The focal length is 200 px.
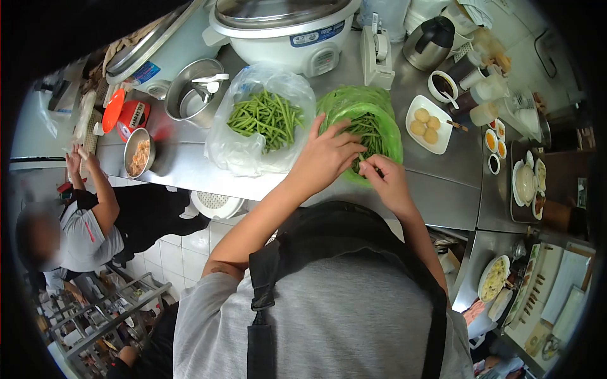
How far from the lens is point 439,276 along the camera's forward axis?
11.44 inches

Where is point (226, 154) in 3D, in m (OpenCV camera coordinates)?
(-0.164, -0.092, 0.376)

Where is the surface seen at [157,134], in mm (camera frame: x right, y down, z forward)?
(-563, -242, 553)

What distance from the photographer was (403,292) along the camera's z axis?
0.593 ft

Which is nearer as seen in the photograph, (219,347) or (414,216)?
(219,347)

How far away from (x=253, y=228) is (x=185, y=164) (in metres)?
0.400

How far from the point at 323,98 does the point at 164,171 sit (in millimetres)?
552

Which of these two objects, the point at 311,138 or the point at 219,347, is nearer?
the point at 219,347

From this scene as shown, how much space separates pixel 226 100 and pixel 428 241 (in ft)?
1.774

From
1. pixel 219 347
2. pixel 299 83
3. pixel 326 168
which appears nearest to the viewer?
pixel 219 347

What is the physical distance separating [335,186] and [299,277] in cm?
33.7

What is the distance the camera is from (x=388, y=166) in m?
0.312

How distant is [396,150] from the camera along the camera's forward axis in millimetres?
411

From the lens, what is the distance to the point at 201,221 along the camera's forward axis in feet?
4.018

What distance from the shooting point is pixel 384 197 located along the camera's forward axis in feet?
1.021

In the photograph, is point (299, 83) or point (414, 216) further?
point (299, 83)

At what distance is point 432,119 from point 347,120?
30.6 centimetres

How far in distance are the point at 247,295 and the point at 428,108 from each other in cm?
59.1

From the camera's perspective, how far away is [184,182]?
1.767ft

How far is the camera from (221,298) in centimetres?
22.3

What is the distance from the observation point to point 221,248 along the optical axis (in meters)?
0.327

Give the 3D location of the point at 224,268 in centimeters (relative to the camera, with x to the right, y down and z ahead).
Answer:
(-13.8, 12.0, 29.8)

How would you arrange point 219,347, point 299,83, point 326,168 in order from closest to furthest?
1. point 219,347
2. point 326,168
3. point 299,83
